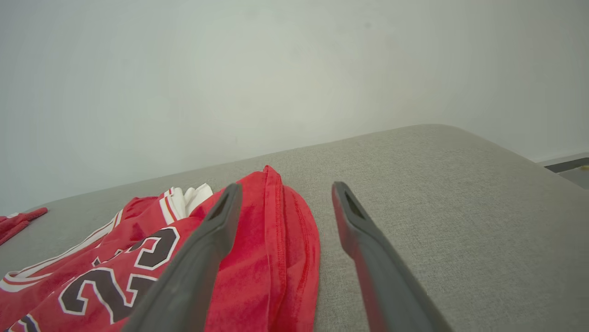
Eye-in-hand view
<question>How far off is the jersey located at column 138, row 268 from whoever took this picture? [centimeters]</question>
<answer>20 cm</answer>
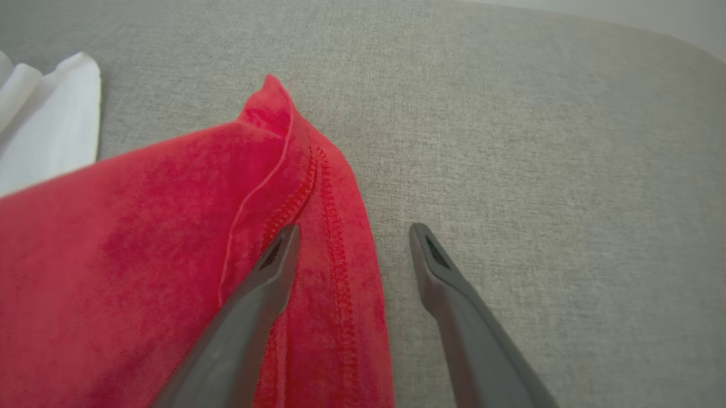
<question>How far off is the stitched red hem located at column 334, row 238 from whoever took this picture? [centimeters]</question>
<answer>11 cm</answer>
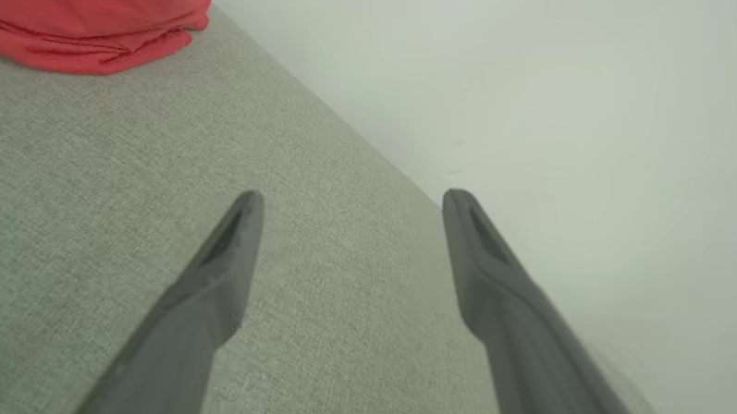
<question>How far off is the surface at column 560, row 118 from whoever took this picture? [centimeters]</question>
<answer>62 cm</answer>
